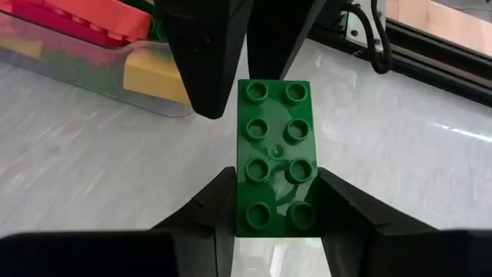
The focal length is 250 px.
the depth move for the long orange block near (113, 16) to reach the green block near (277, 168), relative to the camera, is closer
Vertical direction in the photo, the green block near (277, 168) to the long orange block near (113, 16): up.
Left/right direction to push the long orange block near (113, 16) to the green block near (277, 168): right.
